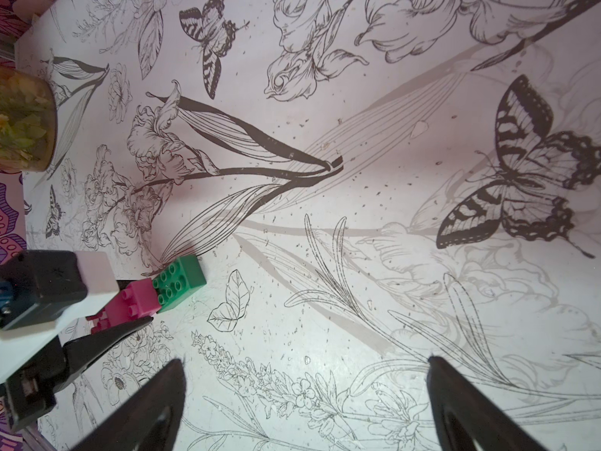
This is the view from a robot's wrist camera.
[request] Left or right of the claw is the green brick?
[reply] left
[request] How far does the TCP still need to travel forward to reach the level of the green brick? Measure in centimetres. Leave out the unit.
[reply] 13.4
